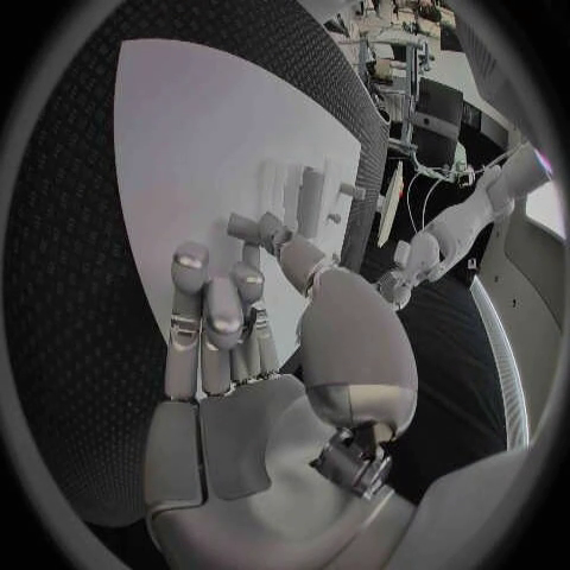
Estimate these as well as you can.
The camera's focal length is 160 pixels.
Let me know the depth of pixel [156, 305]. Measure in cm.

About 9.9 centimeters.

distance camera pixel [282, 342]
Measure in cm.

29.4 centimeters, roughly.

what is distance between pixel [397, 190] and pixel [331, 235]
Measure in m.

That's roughly 1.439 meters.

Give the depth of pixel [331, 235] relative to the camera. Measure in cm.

Looks like 28.9 centimeters.

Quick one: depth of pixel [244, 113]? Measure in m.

That's 0.094 meters.

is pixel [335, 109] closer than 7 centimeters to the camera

No.

